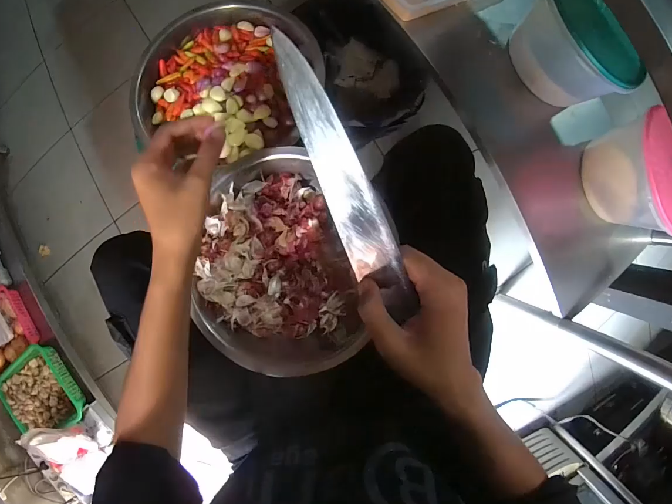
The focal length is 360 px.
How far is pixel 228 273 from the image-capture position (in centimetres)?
46.7

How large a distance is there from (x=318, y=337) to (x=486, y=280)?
25.4 centimetres

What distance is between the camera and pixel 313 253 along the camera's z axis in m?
0.509

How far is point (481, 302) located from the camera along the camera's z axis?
470 mm

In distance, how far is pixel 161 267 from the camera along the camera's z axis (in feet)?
1.012

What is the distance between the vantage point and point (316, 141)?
252 mm

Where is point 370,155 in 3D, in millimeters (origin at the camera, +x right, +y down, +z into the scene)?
(84, -225, 822)

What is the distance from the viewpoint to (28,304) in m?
0.803

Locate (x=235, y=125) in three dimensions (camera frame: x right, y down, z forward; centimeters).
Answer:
(-13.4, -17.6, 46.0)

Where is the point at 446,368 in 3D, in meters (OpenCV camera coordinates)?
(0.095, 0.096, 0.281)

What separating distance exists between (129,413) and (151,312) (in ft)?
0.372

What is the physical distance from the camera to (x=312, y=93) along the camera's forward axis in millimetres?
227

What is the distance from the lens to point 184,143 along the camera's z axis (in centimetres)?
34.3

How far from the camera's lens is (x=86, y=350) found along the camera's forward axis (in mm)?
991

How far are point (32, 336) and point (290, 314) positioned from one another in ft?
2.865

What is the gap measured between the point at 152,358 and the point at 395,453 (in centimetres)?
25.1

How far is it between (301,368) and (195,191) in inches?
10.23
